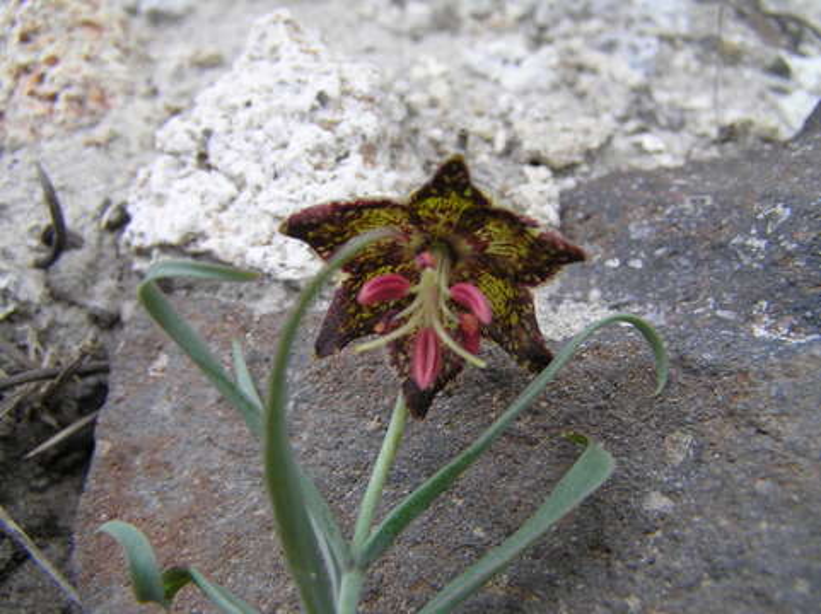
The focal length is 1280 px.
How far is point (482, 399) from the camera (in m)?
0.18
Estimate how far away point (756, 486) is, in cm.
16.3
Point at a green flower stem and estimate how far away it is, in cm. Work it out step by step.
Position in the image: (379, 473)
Edge pixels: (354, 555), (403, 398)
Size in pixels = sqrt((403 - 354)^2 + (555 - 398)^2) = 164 px
Actual size: about 2.2 cm
Depth = focal length * actual size / size in pixels = 1280 * 2.2 / 164 = 17.2 cm
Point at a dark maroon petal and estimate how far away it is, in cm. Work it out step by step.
Position in the image: (352, 225)
Edge pixels: (282, 224), (410, 234)
Size in pixels = sqrt((410 - 282)^2 + (234 - 224)^2) = 128 px
Actual size: about 1.7 cm
Depth = focal length * actual size / size in pixels = 1280 * 1.7 / 128 = 17.0 cm
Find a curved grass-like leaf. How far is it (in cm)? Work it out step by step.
Position in the image: (494, 434)
Edge pixels: (354, 553), (644, 321)
Size in pixels = sqrt((644 - 354)^2 + (553 - 321)^2) = 371 px
Actual size: about 4.6 cm
Depth = focal length * actual size / size in pixels = 1280 * 4.6 / 371 = 15.9 cm
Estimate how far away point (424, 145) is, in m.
0.23
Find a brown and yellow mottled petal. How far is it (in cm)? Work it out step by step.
Position in the image: (514, 246)
Edge pixels: (456, 229), (582, 260)
Size in pixels = sqrt((582 - 456)^2 + (260 - 229)^2) = 130 px
Actual size: about 1.7 cm
Depth = focal length * actual size / size in pixels = 1280 * 1.7 / 130 = 16.7 cm
